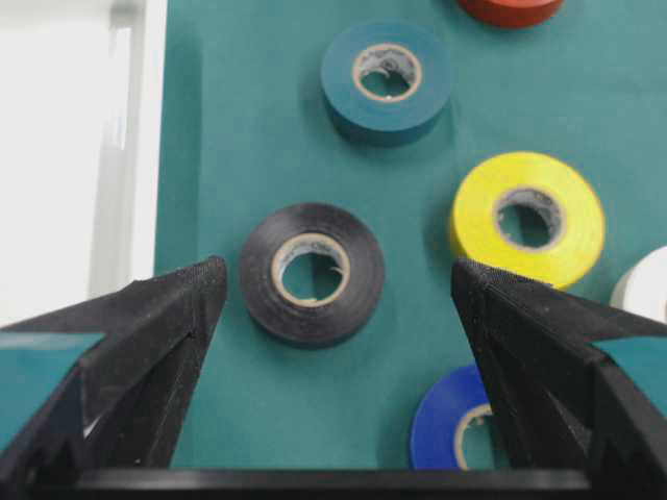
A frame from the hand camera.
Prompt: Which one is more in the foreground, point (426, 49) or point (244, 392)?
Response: point (244, 392)

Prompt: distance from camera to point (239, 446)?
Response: about 0.303 m

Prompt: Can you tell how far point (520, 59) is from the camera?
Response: about 0.382 m

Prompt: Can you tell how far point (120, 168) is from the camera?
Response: about 0.351 m

